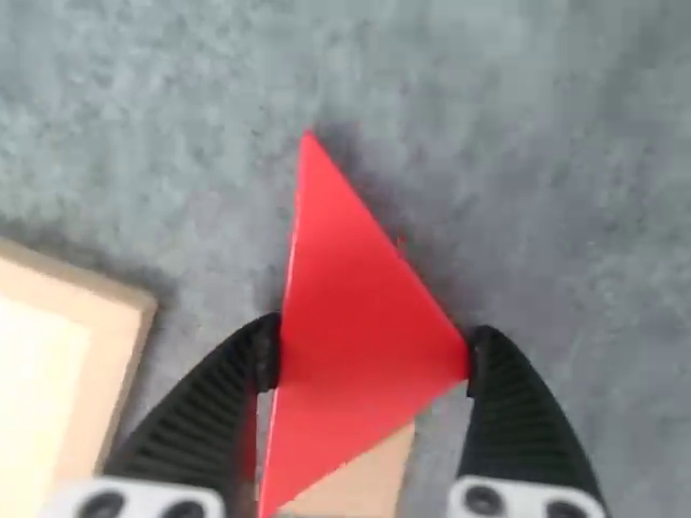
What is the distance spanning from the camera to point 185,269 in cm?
11.2

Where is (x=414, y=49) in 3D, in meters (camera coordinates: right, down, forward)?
(0.012, -0.042, 0.098)

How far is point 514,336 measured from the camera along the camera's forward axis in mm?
119

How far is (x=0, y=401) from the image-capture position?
0.400 feet

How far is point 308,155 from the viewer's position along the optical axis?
10.2 cm

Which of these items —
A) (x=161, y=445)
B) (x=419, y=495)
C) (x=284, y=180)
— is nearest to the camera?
(x=161, y=445)

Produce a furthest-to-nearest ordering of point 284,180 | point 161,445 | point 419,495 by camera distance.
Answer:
point 419,495 → point 284,180 → point 161,445

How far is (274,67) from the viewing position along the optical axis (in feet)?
0.32

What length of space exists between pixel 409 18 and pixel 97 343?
0.10 meters

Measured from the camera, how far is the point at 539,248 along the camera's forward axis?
0.366 ft

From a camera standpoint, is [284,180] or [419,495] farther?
[419,495]

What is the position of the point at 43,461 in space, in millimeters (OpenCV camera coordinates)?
(-82, 53, 127)

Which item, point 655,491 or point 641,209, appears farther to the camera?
point 655,491

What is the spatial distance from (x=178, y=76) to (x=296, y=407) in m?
0.08

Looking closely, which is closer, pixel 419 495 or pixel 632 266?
pixel 632 266

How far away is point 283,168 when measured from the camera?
105 mm

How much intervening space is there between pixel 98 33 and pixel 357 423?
10.1 cm

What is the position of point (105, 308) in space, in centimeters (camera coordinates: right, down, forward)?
(-5.4, 1.1, 10.6)

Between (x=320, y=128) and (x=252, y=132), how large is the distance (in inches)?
0.56

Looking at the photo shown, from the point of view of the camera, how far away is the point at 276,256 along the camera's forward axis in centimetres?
11.1

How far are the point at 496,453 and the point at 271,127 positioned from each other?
0.250 ft

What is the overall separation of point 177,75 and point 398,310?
6.8 centimetres

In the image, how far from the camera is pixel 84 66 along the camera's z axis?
3.85 inches
